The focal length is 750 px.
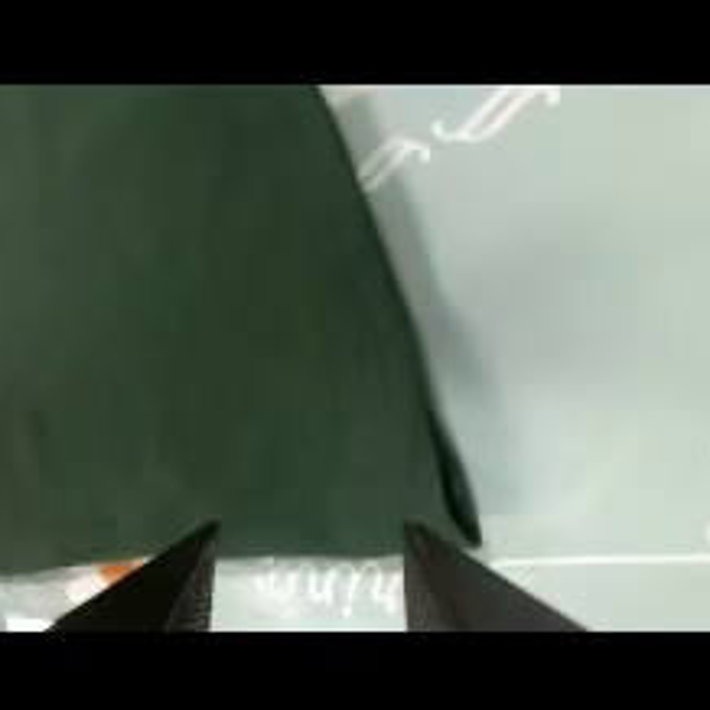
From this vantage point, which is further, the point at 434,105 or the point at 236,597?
the point at 236,597

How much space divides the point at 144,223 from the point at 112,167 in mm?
22

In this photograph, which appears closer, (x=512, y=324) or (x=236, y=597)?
(x=512, y=324)

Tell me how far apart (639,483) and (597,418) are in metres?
0.019

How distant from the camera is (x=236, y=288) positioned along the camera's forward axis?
24.6 centimetres

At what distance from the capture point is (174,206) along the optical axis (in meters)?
0.249

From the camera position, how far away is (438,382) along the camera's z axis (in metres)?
0.221

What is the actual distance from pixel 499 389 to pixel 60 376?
19.5cm

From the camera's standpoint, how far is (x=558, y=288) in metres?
0.194

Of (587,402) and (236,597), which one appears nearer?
(587,402)

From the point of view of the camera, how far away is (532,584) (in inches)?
8.67

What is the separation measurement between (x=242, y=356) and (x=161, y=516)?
0.091 metres

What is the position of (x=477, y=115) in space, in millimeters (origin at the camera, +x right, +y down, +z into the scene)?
(30, -60, 193)

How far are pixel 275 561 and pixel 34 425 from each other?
13.7 centimetres

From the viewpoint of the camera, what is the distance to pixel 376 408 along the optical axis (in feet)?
0.765

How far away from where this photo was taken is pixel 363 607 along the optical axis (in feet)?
0.843

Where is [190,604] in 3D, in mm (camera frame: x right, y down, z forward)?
(-36, 54, 158)

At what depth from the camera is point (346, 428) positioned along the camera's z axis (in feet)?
0.791

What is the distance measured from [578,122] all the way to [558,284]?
39 millimetres

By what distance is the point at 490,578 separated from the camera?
0.155 m

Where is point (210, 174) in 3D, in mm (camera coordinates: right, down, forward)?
(-46, -57, 238)
